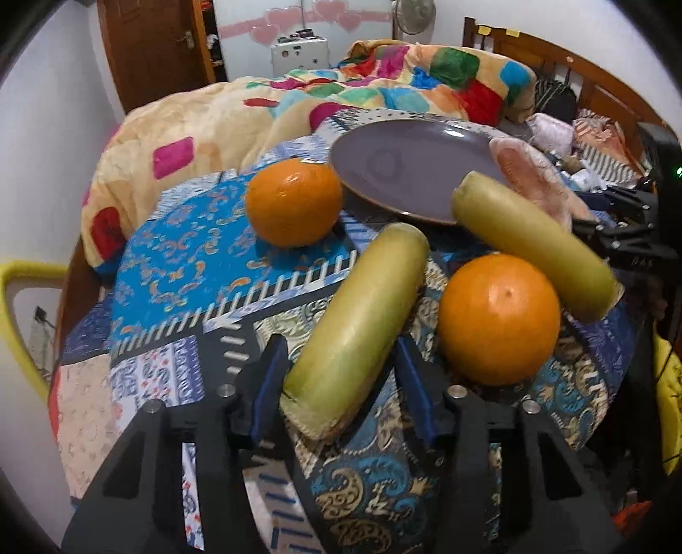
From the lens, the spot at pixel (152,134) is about 0.401 meters away.
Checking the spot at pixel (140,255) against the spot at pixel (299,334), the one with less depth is the spot at pixel (299,334).
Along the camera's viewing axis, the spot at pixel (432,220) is 0.157 meters out.
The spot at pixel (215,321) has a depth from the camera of 0.149 meters.
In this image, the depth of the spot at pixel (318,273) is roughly 0.165 meters.
